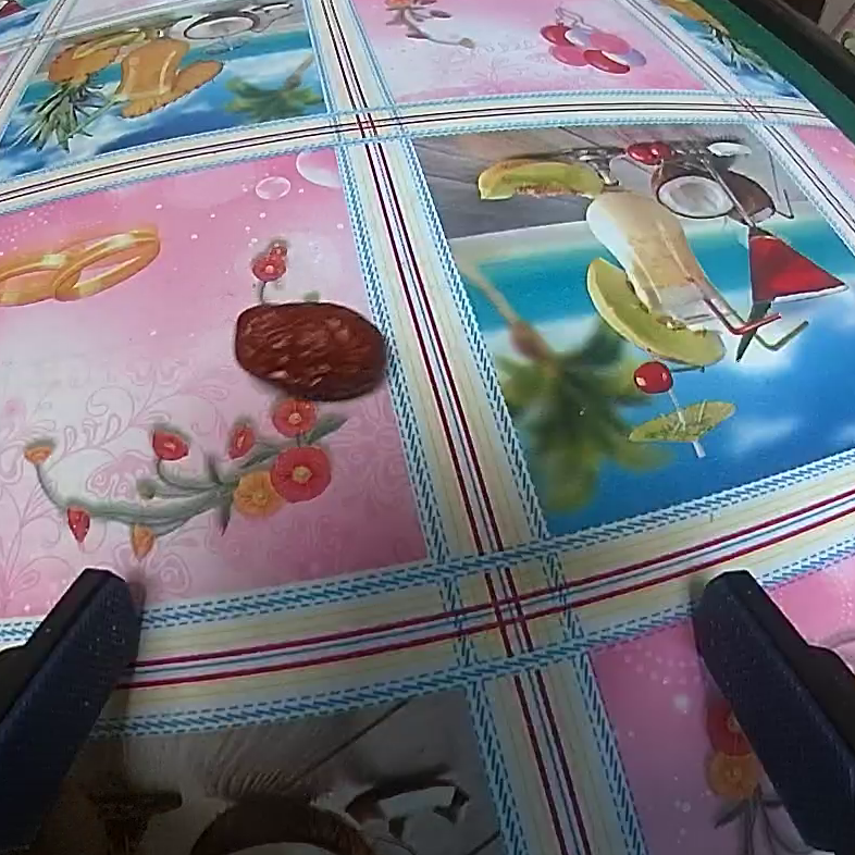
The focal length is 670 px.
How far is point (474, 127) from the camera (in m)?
0.196
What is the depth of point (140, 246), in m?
0.166
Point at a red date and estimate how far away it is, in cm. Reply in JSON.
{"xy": [307, 351], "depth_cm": 14.5}
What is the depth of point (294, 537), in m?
0.120
